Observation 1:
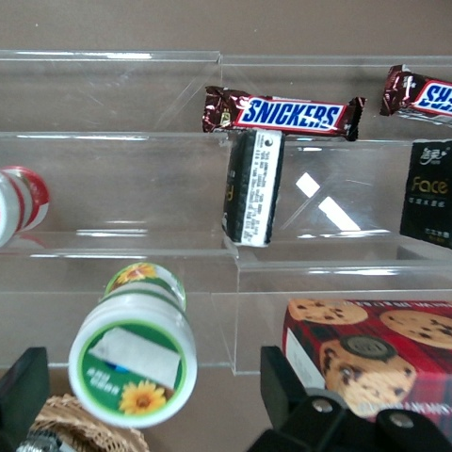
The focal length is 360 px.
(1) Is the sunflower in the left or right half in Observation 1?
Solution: left
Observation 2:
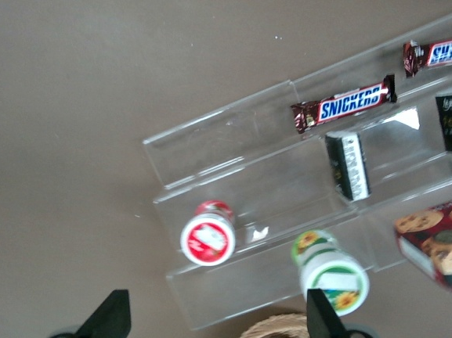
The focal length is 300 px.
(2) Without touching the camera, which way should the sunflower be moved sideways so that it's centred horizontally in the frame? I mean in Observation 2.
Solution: left
